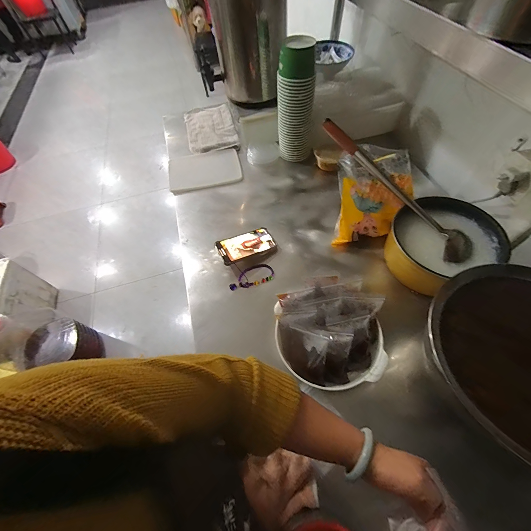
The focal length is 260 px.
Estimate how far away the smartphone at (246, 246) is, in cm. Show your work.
Edge pixels: (220, 256), (274, 239)
Physical span parallel to the image plane ~ 15.4 cm
Span in the image = sqrt((274 - 220)**2 + (256 - 239)**2) = 57 px
Distance = focal length * physical span / span in the image = 260 * 15.4 / 57 = 70.2 cm
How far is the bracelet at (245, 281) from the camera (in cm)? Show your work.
Edge pixels: (229, 286), (274, 270)
Physical span parallel to the image plane ~ 12.4 cm
Span in the image = sqrt((274 - 229)**2 + (286 - 270)**2) = 48 px
Distance = focal length * physical span / span in the image = 260 * 12.4 / 48 = 67.2 cm
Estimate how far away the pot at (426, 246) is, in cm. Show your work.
Edge pixels: (383, 246), (511, 246)
Physical span parallel to the image plane ~ 30.6 cm
Span in the image = 511 - 383 = 128 px
Distance = focal length * physical span / span in the image = 260 * 30.6 / 128 = 62.2 cm
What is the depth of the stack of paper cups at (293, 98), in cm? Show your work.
Edge pixels: (296, 34), (294, 162)
Physical span parallel to the image plane ~ 38.9 cm
Span in the image = sqrt((296 - 294)**2 + (162 - 34)**2) = 128 px
Distance = focal length * physical span / span in the image = 260 * 38.9 / 128 = 79.0 cm
